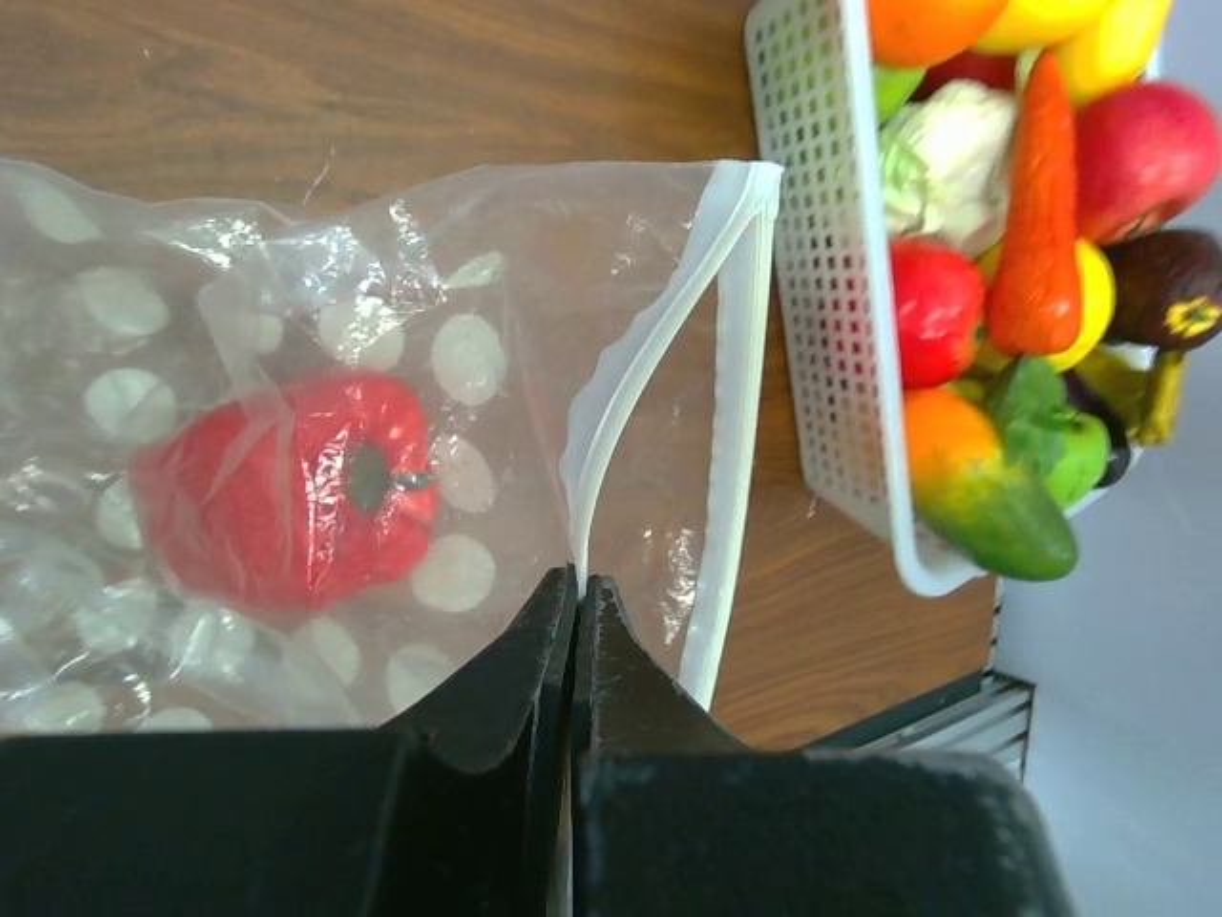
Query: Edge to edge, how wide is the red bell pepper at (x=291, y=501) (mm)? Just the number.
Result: 98
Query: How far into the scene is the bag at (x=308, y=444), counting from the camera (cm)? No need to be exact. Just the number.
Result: 25
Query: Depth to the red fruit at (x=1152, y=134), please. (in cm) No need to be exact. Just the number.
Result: 36
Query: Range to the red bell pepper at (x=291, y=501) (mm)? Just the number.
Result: 248
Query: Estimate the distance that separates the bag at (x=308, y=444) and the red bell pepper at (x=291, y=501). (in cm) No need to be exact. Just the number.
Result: 2
